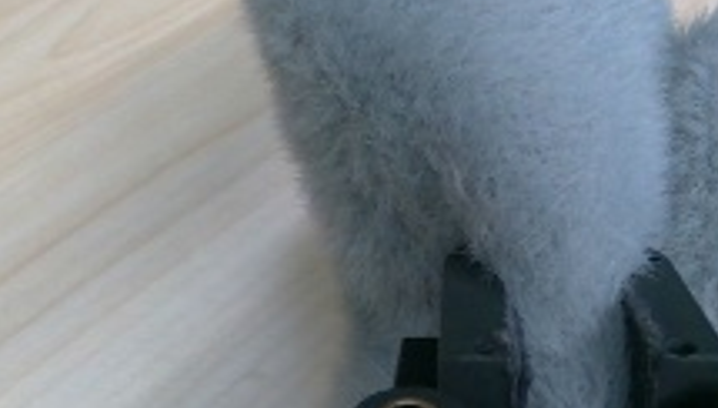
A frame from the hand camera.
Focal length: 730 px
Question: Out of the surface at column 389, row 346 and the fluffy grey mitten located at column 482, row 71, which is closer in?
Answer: the fluffy grey mitten located at column 482, row 71

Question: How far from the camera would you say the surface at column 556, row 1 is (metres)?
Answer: 0.094 m

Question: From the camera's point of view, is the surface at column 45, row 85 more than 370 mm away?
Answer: no

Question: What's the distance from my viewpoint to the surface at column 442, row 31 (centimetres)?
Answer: 9.2 cm

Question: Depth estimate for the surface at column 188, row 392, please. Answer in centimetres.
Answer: 18.7 cm

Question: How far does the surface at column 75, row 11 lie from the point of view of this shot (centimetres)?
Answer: 24.1 cm

